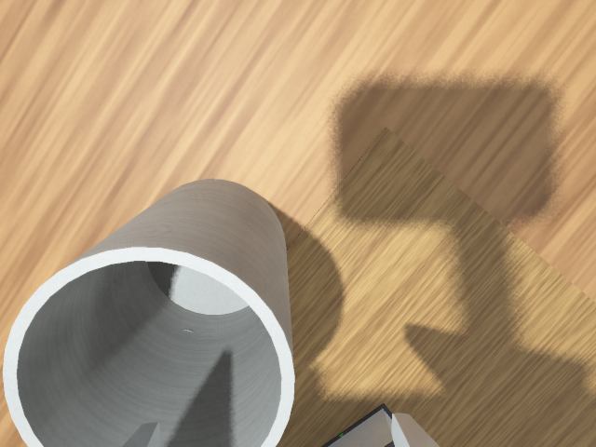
what is distance of the spot at column 550, row 340 to the camera
A) 42.0 inches B) 19.8 inches C) 9.4 inches D) 88.8 inches
-> C)
what is distance of the mug located at column 162, row 331 to the camera
A) 10.8 inches B) 15.2 inches C) 7.6 inches
-> C)
what is distance of the spot at column 426, row 424 to the camera
A) 3.3 inches B) 9.7 inches C) 4.7 inches D) 6.7 inches
-> B)
what is distance of the spot at column 254, row 365 to the camera
A) 6.3 inches B) 17.0 inches C) 3.9 inches D) 10.4 inches
-> A)
what is distance of the spot at column 229, row 408 to the camera
A) 5.8 inches B) 11.0 inches C) 21.2 inches D) 40.6 inches
-> A)
